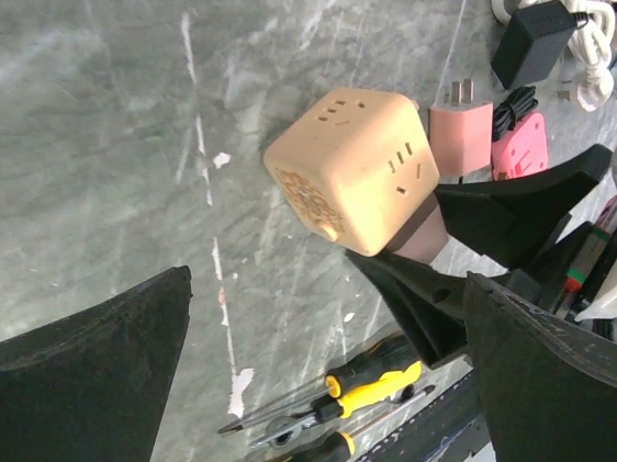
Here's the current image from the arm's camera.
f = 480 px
If the black plug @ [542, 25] and the beige cube socket were towed in a line straight toward the camera, would the beige cube socket be in front?
Answer: Yes
If a left-to-right scan line sweeps across the photo, does it pass the gripper before or after the pink charger?
Answer: Before
Suppose the pink charger and a cup placed at the exact middle of the image trade positions. Which way does the pink charger travel, right or left?
Answer: Left
Seen through the back of a slide of this image, which side holds the black plug, right or left?
Answer: Left
Suppose the beige cube socket and the pink charger traded spots. Would the beige cube socket then be farther from the camera than the pink charger?
Answer: Yes
If the black plug tows the beige cube socket behind it, which way is the pair heading in the image, right or left?
Answer: Right
